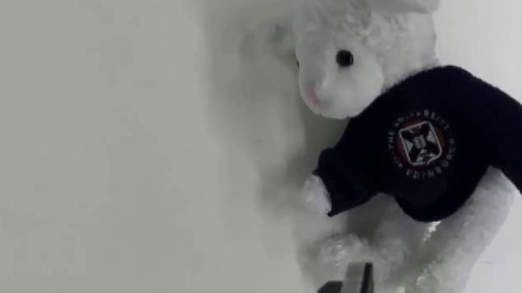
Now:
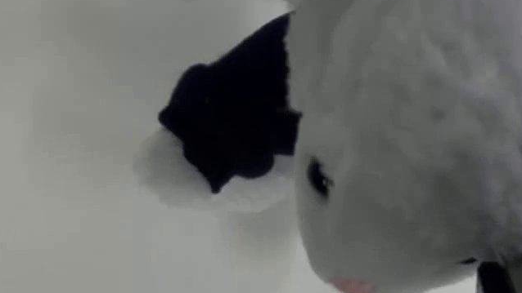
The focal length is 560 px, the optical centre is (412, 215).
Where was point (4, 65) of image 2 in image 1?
out of view
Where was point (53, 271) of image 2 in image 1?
[51, 232]
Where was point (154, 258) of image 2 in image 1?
[129, 202]
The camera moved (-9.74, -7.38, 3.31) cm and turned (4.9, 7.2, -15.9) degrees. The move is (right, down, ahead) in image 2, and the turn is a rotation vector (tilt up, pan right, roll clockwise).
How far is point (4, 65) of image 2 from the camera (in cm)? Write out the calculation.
In image 1: out of view, so can't triangulate
Depth ≈ 33.0 cm
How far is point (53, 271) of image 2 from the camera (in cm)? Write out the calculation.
In image 1: (51, 232)
Lens distortion: small
Corrected for the turn = (51, 232) rotated by (-4.9, -7.2, 15.9) degrees = (-53, 164)
Disparity in y = 164 - 271 = -107 px
Pixels from centre = 164 - 215 = -51 px
Depth = (focal length · move down - pixels from centre · move ahead) / disparity = (560 · (-7.38) - (-51) · 3.31) / (-107) = (-4132.8 - (-168.81)) / (-107) = -3963.99 / (-107) = 37.0 cm
